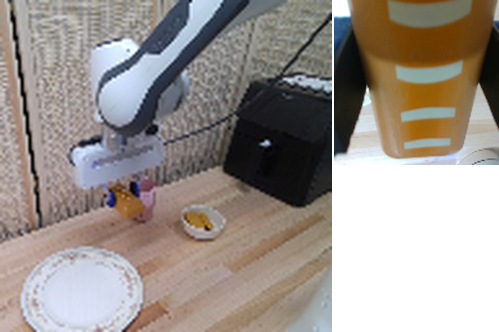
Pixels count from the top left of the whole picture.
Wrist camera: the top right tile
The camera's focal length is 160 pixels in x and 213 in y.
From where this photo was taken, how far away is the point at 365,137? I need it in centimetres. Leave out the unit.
36.8
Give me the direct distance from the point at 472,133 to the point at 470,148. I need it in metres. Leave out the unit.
0.041
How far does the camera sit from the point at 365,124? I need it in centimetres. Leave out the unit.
34.9
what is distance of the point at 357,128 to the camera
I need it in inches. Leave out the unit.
13.9
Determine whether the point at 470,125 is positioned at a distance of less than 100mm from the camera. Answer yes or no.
no
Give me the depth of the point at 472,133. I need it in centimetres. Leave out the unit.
37.9
